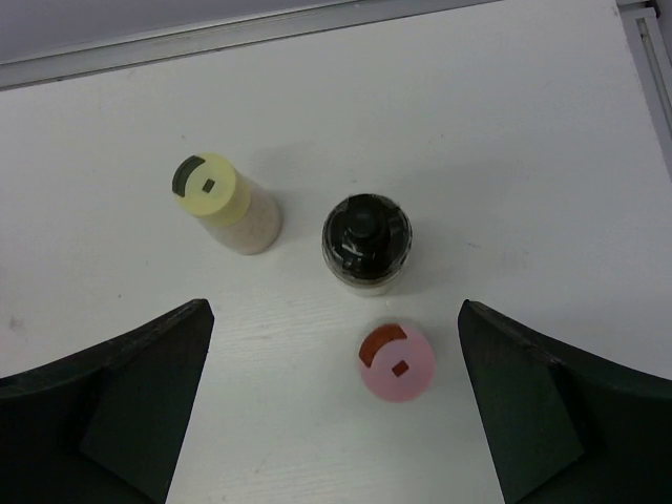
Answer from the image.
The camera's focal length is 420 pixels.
Query: Depth order question: does the yellow-capped jar @ column 225, row 198 come after the rounder black-lidded jar @ column 365, row 239 going away from the camera? Write 1 for yes and 0 for no.
Result: 1
Query: How far is the pink-capped jar @ column 396, row 362 from me, looking through this camera?
Result: 24.6 centimetres
Query: Measure how far the pink-capped jar @ column 396, row 362 and the yellow-capped jar @ column 225, row 198 are from each other.
Result: 15.4 centimetres
Query: How far from the camera would you say the spot at column 54, row 440 is?
Result: 6.8 centimetres
Query: Distance, the spot at column 495, row 92 to the rounder black-lidded jar @ column 365, row 239?
Result: 24.4 centimetres
Query: Work out how far the spot at column 338, row 427 is from the camera's viewpoint.
Result: 34.2 centimetres
